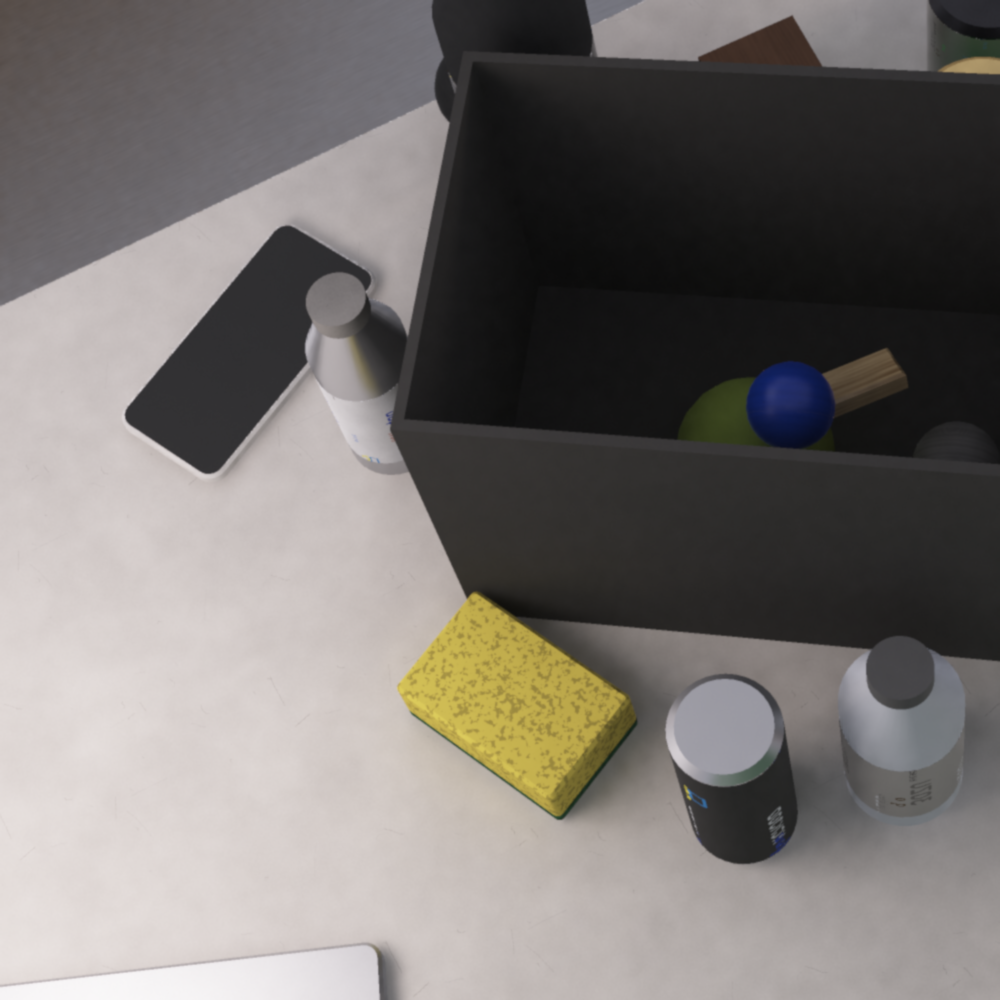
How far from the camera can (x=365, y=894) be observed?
48.29 inches

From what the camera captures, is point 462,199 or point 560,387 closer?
point 462,199

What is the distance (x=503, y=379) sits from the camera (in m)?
1.281

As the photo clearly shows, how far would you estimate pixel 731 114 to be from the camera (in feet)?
3.818

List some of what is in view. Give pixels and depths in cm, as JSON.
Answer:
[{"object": "bottle", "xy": [902, 732], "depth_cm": 109.6}, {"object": "can", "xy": [733, 767], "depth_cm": 108.3}]

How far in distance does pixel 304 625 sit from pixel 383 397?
0.136 m

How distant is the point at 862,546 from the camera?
3.671 ft

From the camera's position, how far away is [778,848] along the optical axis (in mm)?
1192

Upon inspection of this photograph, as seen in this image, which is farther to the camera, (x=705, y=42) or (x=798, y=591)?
(x=705, y=42)

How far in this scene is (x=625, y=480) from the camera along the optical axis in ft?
3.586

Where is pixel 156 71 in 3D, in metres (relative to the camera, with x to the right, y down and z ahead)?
(-0.338, -0.421, 2.407)

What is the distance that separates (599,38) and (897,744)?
1.663 feet

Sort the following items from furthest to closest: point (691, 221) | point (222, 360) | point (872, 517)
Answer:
point (222, 360) → point (691, 221) → point (872, 517)

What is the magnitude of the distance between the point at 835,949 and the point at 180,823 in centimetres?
33.9

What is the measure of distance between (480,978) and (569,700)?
14.3cm

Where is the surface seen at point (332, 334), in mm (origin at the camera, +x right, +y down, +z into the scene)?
(-82, -81, 1200)

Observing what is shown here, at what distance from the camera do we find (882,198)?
1.211 m

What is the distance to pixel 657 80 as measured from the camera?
114.7 cm
